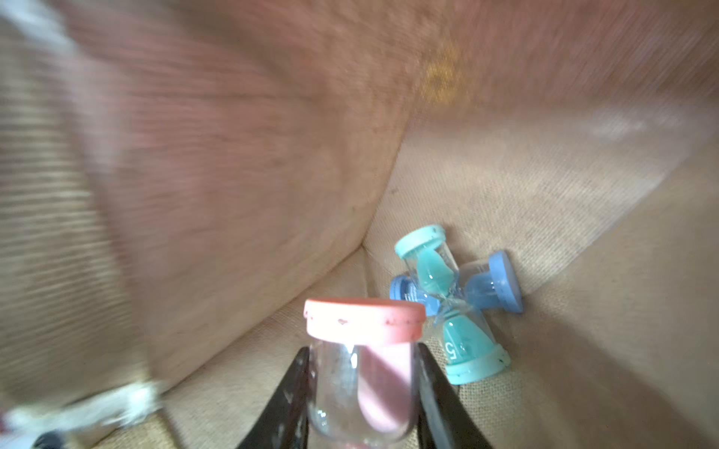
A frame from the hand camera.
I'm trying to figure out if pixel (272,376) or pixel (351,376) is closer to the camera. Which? Pixel (351,376), I think.
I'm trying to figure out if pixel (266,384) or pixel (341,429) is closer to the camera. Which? Pixel (341,429), I think.
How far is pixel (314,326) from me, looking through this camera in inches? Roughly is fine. Approximately 3 inches.
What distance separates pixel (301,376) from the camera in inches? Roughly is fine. The camera is 3 inches from pixel (301,376).
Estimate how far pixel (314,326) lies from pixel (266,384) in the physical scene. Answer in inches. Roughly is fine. roughly 6 inches
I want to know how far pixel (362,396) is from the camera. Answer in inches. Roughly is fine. The camera is 3 inches from pixel (362,396).
